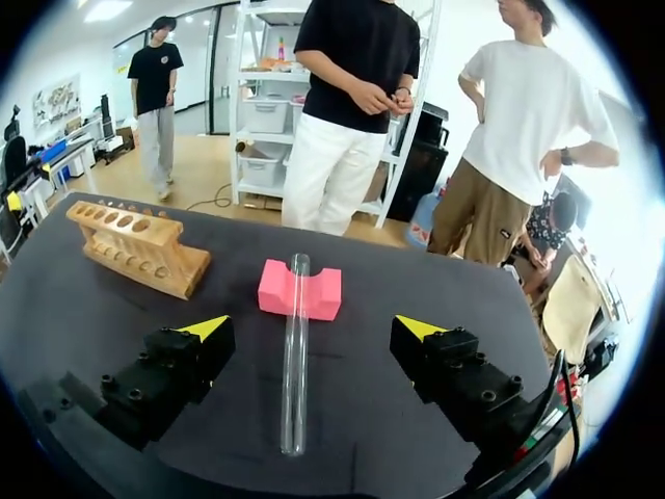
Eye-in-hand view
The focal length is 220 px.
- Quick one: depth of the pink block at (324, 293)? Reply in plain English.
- It's roughly 0.205 meters from the lens.
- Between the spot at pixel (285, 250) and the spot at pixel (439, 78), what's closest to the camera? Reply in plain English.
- Pretty sure it's the spot at pixel (285, 250).
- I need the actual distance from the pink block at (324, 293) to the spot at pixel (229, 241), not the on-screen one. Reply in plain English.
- Best guess: 0.162 meters.
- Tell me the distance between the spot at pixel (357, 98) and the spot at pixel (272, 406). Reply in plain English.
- approx 0.691 meters
